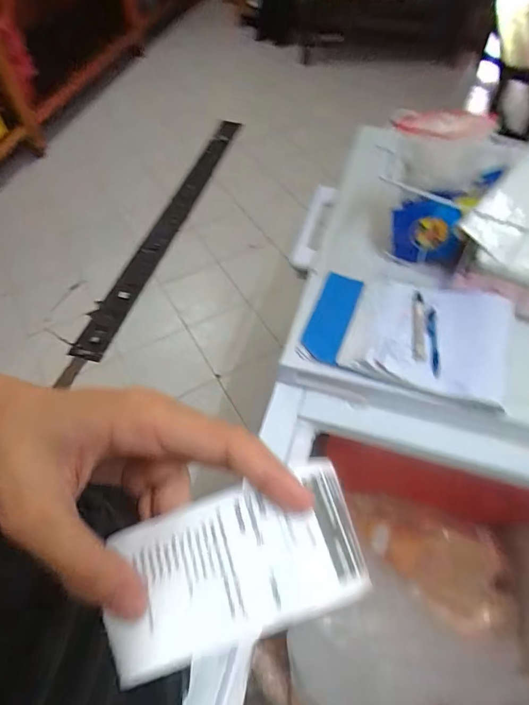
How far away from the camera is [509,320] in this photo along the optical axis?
2.294 feet

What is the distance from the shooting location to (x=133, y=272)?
6.647 ft

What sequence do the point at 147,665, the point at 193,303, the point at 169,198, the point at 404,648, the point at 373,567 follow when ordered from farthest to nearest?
1. the point at 169,198
2. the point at 193,303
3. the point at 373,567
4. the point at 404,648
5. the point at 147,665

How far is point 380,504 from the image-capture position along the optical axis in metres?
1.036

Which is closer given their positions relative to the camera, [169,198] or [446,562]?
[446,562]

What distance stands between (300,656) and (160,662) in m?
0.740

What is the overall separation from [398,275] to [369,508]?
0.585 meters

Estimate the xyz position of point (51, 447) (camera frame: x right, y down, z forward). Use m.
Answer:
(-0.092, 0.041, 0.181)

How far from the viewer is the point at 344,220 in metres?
0.932

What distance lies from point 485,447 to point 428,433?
0.090 meters

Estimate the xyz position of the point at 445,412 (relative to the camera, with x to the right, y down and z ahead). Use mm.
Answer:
(286, 94, 662)

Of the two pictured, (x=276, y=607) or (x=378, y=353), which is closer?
(x=276, y=607)

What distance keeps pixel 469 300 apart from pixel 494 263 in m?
0.072

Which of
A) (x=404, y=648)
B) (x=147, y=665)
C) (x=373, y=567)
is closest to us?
(x=147, y=665)

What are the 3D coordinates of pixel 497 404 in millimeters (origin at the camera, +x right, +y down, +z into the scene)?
(340, 76, 613)

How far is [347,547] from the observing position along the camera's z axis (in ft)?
0.610

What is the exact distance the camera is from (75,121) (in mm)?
2223

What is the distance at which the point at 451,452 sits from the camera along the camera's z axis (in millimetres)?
705

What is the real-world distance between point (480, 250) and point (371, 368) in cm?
26.3

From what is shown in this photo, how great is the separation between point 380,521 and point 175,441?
0.960m

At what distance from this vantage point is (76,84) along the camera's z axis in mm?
2160

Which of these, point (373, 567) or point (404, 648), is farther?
point (373, 567)

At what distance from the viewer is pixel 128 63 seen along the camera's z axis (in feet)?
6.020
